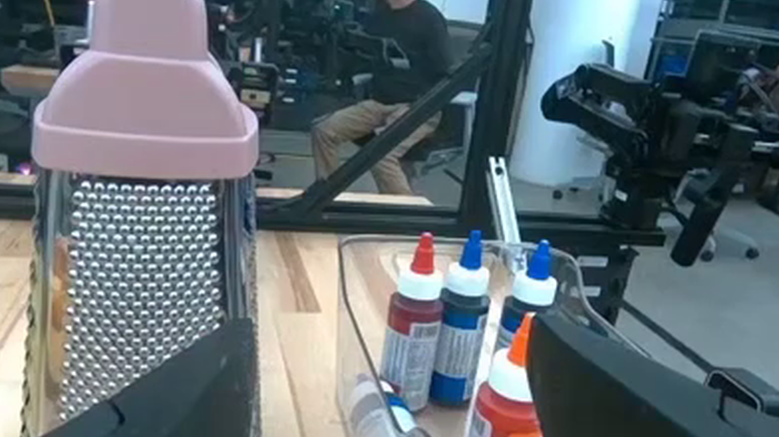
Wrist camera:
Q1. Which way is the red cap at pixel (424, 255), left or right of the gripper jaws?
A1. Right

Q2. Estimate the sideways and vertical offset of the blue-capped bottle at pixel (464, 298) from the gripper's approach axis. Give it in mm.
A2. Right by 69 mm, down by 132 mm

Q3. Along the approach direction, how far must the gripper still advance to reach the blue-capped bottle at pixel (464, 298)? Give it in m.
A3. 0.28 m

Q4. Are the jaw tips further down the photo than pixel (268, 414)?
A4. No

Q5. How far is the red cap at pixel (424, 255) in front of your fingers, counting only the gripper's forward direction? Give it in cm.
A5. 29 cm

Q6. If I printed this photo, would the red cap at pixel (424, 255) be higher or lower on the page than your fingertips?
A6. Higher

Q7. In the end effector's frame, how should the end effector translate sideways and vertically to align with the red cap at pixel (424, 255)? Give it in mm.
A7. Right by 42 mm, down by 103 mm

